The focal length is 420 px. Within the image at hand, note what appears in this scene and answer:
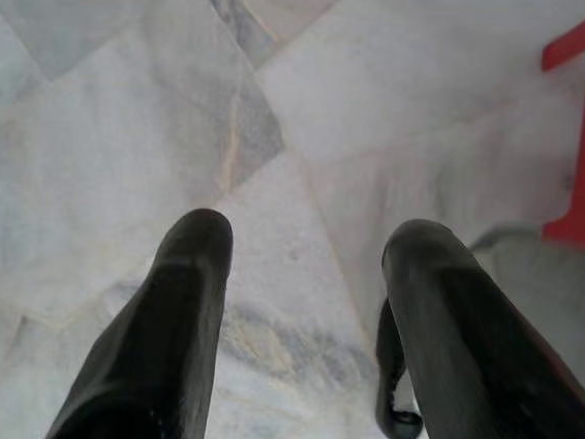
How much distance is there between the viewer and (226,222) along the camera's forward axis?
0.106 m

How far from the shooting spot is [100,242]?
627mm

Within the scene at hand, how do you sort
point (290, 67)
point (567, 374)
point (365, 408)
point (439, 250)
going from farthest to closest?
1. point (290, 67)
2. point (365, 408)
3. point (439, 250)
4. point (567, 374)

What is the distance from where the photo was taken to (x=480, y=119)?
60.3 centimetres

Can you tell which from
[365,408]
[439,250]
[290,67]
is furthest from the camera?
[290,67]

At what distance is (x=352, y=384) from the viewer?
577mm

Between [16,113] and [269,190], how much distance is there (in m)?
0.442

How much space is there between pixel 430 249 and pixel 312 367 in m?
0.535

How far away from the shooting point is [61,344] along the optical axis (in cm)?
61.3

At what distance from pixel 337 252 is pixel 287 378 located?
7.50 inches

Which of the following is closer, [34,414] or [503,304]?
[503,304]

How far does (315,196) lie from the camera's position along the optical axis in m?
0.608

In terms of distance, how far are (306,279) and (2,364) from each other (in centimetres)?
48.0

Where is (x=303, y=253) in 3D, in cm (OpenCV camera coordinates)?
(1.5, 4.9, 60.1)

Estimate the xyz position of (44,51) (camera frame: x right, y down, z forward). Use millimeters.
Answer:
(-410, -279, 678)

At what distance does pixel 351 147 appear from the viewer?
612mm

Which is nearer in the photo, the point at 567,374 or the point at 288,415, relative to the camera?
the point at 567,374

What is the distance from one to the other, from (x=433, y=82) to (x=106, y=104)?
502 millimetres

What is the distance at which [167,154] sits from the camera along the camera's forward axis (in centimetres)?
63.5

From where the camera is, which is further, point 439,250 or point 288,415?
point 288,415

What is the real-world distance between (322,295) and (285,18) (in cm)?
42.5

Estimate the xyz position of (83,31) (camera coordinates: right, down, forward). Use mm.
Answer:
(-344, -309, 675)

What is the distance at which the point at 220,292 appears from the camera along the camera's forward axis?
0.090 meters
